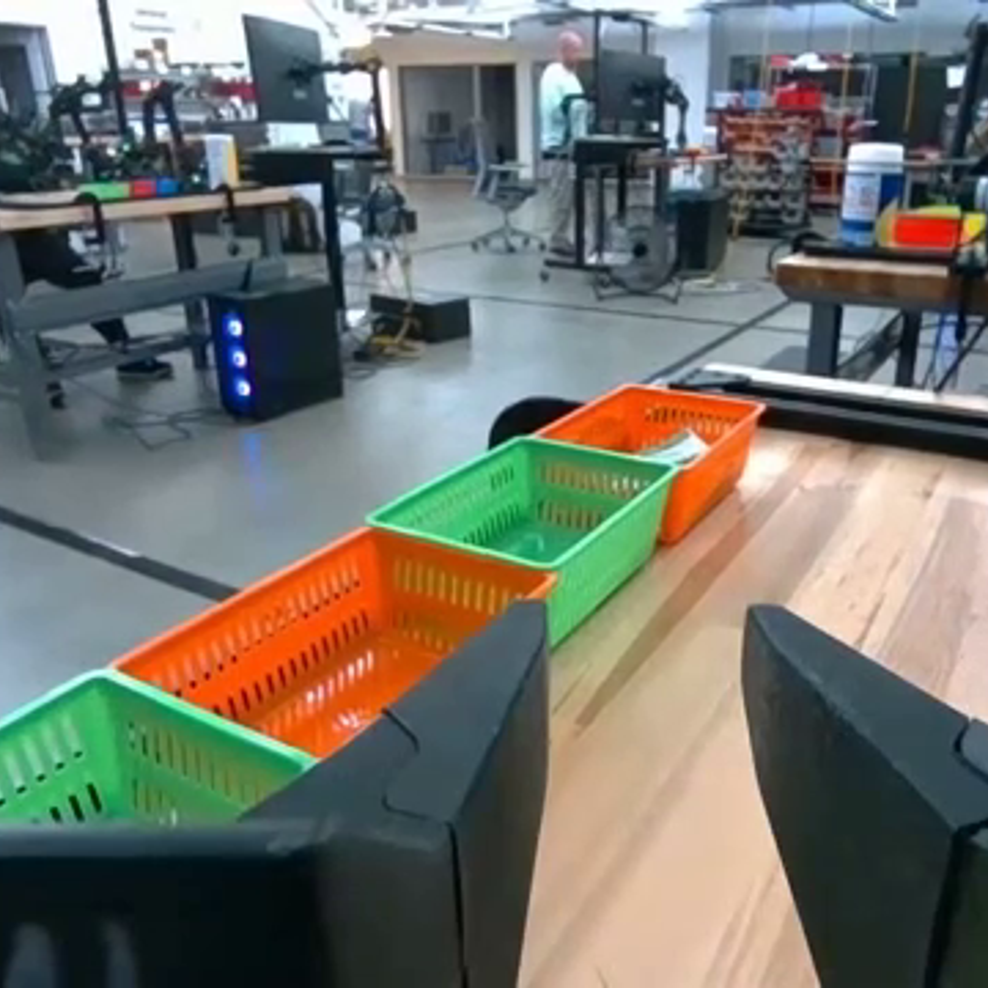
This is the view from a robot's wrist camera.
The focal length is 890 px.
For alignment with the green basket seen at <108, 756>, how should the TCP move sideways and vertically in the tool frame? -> left 7 inches / down 6 inches
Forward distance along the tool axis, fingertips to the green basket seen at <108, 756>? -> 7 inches
